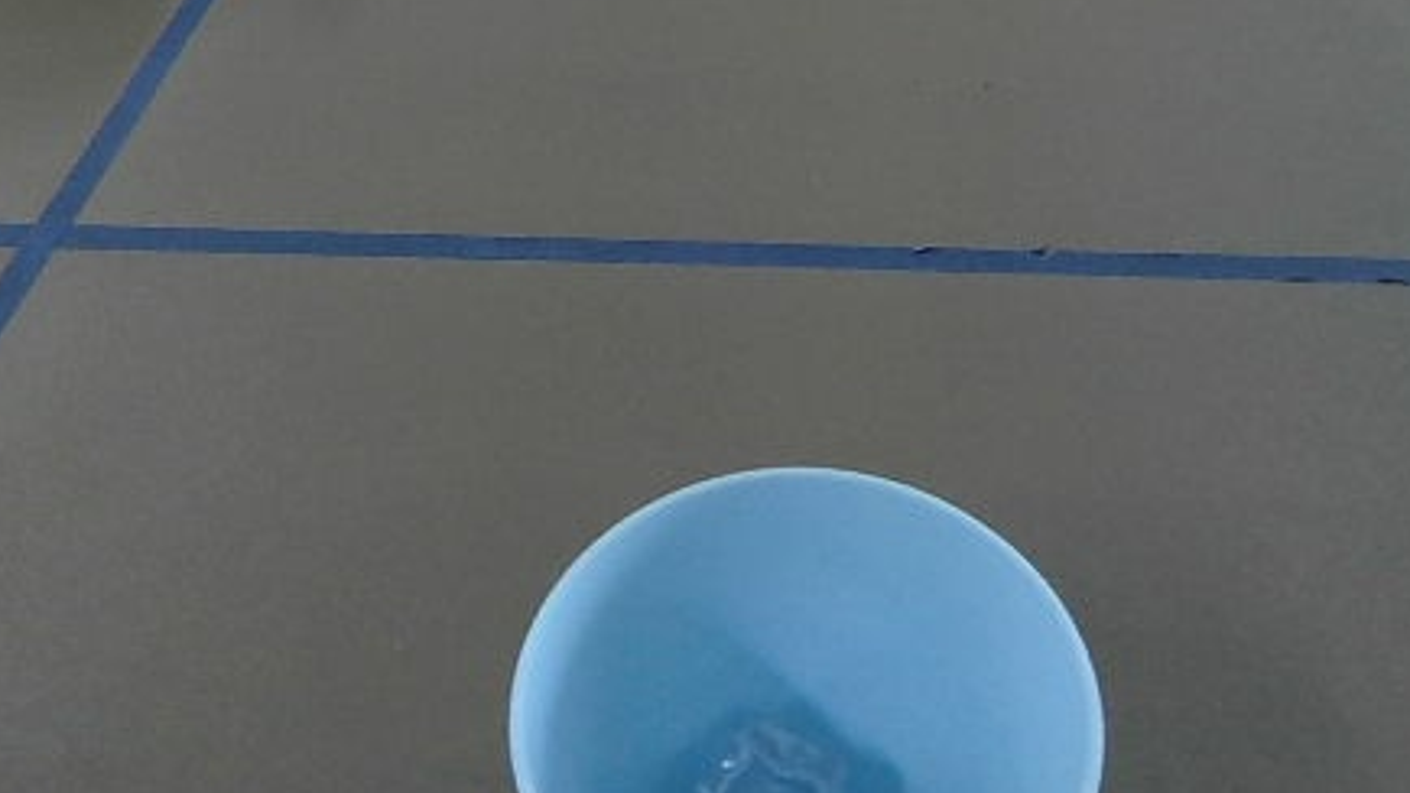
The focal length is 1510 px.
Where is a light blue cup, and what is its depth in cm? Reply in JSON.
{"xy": [774, 589], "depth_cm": 23.3}
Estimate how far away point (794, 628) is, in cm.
23.7
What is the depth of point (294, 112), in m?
0.451
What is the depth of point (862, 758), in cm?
24.5
